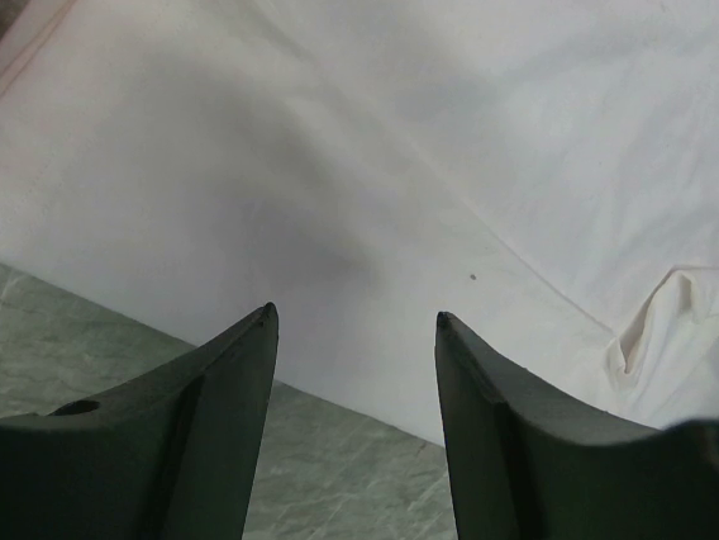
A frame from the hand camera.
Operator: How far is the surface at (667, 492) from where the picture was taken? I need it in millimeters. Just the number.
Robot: 37
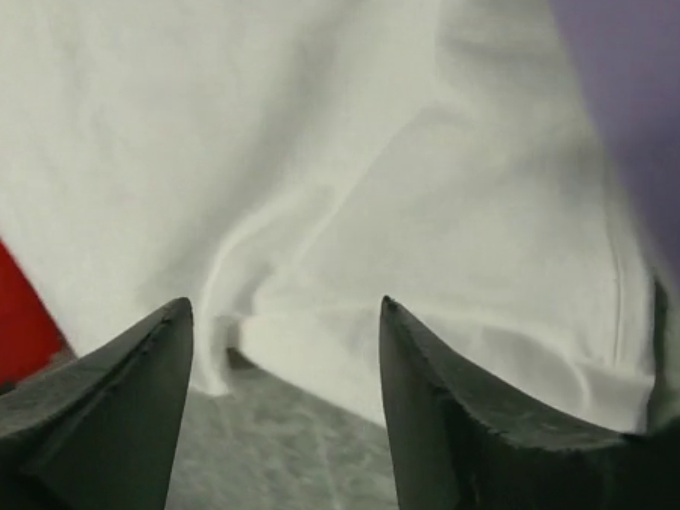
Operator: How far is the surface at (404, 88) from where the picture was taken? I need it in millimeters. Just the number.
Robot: 203
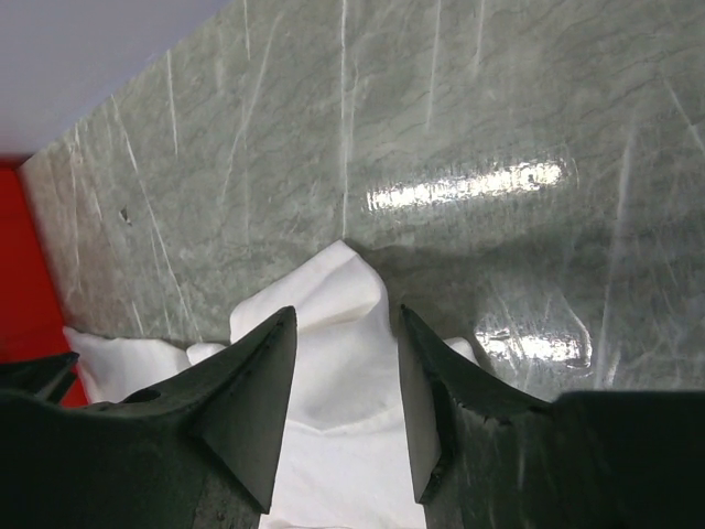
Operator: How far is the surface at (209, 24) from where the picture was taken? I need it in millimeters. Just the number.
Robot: 232
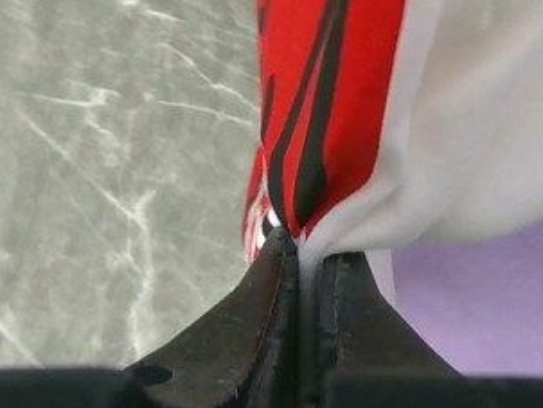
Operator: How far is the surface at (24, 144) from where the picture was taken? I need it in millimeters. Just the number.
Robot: 439
